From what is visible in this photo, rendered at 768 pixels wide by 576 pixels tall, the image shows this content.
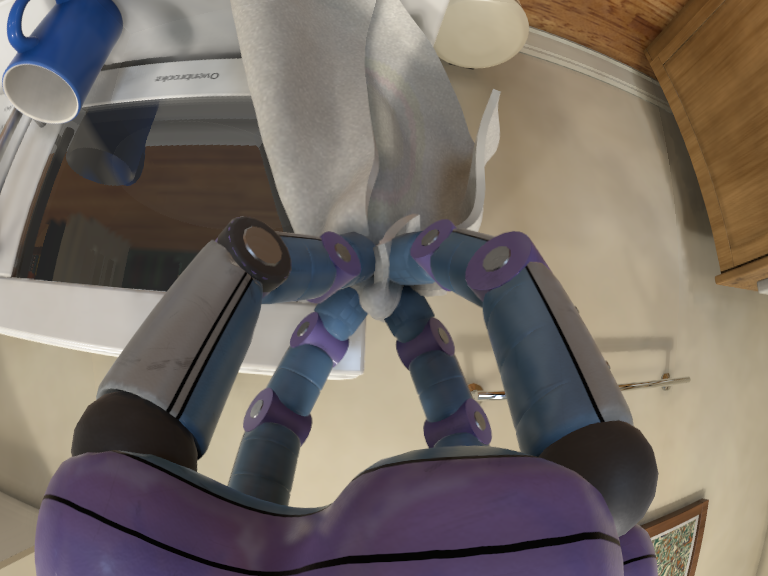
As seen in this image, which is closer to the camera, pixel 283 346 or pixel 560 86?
pixel 283 346

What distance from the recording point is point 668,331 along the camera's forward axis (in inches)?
31.64

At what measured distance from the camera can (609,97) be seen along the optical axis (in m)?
0.997

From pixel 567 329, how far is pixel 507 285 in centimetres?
2.3

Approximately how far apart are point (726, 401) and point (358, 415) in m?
1.138

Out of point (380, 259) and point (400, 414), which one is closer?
point (380, 259)

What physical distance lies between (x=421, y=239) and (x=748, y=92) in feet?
3.831

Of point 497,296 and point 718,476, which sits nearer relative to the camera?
point 497,296

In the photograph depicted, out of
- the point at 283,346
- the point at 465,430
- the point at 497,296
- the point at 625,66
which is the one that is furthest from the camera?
the point at 625,66

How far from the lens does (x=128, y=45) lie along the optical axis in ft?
0.795

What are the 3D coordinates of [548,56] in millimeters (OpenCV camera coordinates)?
(534, -751, 976)

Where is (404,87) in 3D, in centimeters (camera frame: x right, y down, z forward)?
(1.4, -13.9, 23.4)

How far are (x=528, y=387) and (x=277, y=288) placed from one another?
0.234 ft

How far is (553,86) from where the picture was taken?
3.119 feet

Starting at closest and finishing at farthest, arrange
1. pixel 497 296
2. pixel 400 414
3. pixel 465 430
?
1. pixel 497 296
2. pixel 465 430
3. pixel 400 414

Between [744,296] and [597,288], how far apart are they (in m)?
0.803

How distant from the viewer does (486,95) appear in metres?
0.887

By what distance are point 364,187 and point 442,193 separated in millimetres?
92

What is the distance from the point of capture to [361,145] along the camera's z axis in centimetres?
18.3

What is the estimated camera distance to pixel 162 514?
0.035 meters

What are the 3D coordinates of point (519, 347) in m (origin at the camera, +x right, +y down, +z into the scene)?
(0.028, 0.012, 0.073)

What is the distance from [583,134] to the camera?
0.916 m

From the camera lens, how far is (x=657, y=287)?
2.723ft
